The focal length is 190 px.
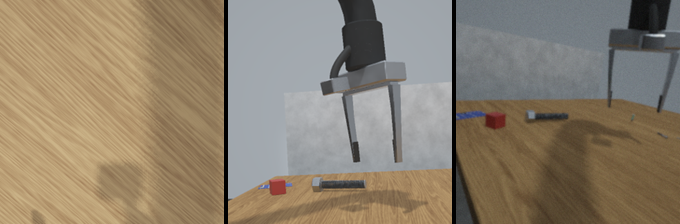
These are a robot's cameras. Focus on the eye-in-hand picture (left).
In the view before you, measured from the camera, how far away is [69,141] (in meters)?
0.193

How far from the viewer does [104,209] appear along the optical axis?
0.196 metres

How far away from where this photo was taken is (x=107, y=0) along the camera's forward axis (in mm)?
210

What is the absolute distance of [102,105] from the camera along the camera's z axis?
0.203 meters

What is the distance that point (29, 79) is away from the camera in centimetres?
19.0

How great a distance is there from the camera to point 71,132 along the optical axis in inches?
7.65

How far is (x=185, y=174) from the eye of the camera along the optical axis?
8.50 inches

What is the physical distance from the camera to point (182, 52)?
0.727ft
